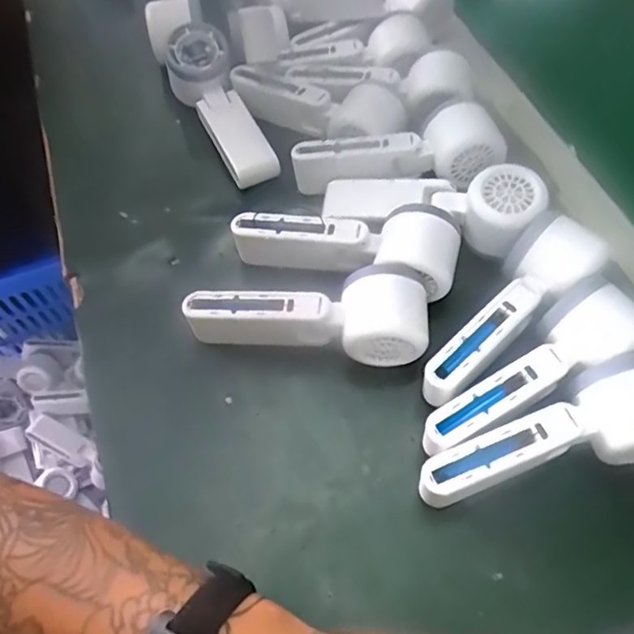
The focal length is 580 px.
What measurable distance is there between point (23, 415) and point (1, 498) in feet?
2.089

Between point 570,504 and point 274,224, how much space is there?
275 millimetres

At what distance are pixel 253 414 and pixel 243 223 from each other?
0.141 meters

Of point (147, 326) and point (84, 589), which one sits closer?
point (84, 589)

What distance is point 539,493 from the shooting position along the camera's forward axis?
36.3cm

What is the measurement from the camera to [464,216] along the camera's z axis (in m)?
0.443

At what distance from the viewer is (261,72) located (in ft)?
1.615

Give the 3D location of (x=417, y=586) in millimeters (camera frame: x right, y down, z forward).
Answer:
(59, 160, 342)

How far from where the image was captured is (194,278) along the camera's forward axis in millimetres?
453

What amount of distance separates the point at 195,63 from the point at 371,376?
1.034 feet

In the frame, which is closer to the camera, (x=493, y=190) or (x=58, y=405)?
(x=493, y=190)

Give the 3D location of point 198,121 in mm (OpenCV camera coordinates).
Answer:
(-110, -182, 534)

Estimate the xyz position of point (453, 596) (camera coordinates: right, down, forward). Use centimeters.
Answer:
(8.1, 16.5, 33.9)

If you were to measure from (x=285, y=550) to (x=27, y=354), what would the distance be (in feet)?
2.393

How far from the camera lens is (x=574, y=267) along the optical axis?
392 millimetres

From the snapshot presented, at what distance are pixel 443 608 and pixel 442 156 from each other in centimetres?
31.6

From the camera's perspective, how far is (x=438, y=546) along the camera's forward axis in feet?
1.152

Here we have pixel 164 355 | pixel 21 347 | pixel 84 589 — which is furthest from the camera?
pixel 21 347

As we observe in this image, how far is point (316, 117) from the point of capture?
487 millimetres

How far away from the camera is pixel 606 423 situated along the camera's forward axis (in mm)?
344

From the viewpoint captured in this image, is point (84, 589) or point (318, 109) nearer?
point (84, 589)

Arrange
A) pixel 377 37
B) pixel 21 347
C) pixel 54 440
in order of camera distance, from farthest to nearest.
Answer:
pixel 21 347
pixel 54 440
pixel 377 37

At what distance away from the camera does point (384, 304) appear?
372mm
